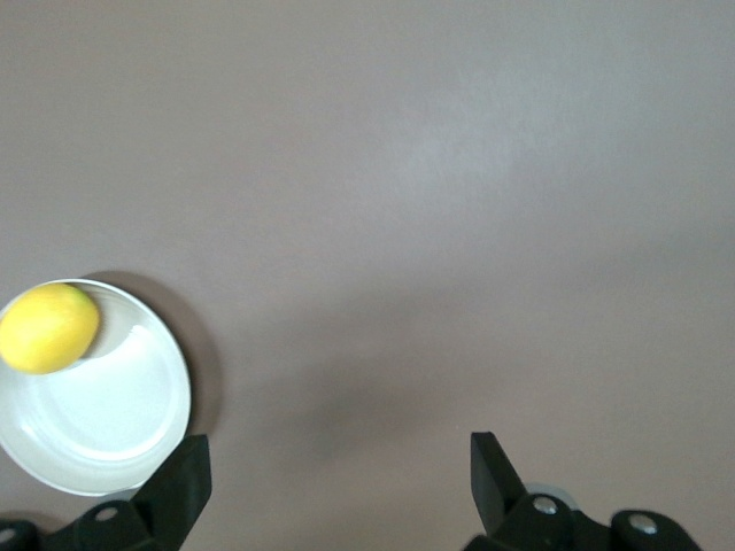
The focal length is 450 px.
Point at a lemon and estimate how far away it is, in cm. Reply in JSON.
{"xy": [46, 326], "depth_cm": 35.6}
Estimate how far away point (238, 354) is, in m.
0.397
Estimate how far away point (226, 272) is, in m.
0.388
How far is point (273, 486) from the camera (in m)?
0.410
